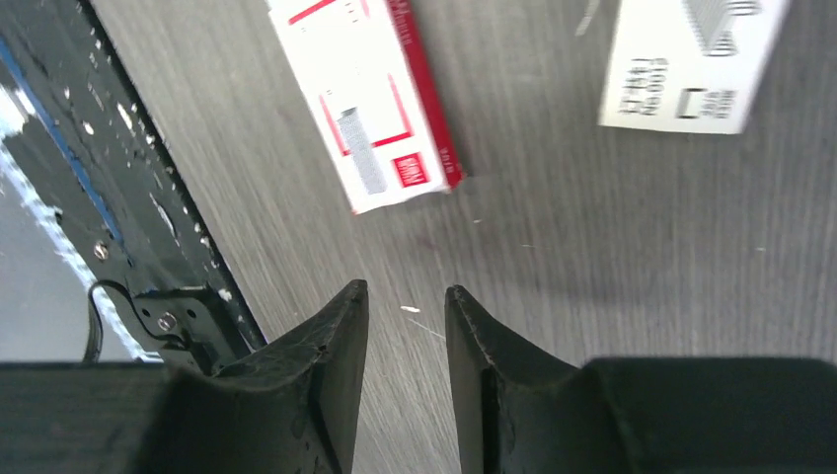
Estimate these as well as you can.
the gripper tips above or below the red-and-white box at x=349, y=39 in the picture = below
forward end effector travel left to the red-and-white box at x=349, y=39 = 38 mm
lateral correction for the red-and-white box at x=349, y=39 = left
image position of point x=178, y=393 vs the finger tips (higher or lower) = lower
